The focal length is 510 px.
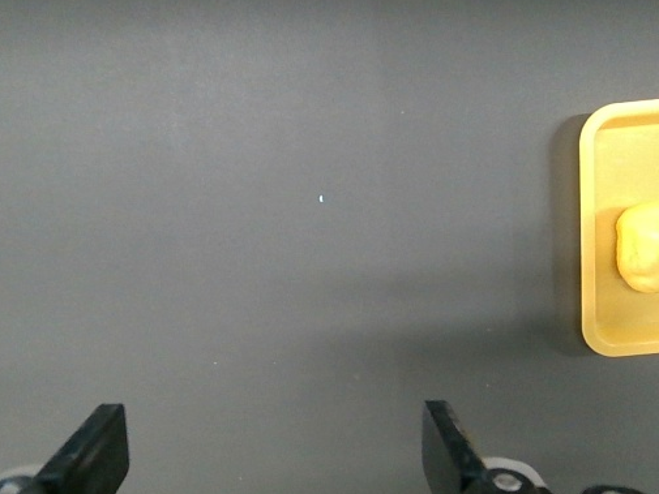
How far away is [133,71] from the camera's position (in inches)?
20.19

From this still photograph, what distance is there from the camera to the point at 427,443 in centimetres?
14.7

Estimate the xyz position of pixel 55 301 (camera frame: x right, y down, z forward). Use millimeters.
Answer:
(-306, 61, 549)

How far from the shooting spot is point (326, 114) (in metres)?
0.527

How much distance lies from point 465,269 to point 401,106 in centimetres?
18.8

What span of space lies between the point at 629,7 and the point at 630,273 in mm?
271

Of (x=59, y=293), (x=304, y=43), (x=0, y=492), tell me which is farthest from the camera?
(x=59, y=293)

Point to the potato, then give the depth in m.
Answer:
[654,247], 0.517 m

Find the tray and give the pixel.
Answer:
[599,185]

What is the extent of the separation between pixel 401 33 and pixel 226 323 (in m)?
0.360

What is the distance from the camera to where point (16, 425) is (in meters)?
0.571

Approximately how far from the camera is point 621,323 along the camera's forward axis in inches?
22.50

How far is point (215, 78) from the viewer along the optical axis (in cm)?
51.7

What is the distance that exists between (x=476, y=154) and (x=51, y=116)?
17.73 inches

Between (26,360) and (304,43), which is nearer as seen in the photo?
(304,43)

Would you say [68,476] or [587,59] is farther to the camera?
[587,59]

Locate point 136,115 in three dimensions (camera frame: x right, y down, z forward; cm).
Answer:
(-20.3, -13.8, 52.0)

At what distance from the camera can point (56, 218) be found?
1.751ft

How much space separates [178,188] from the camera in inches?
21.00
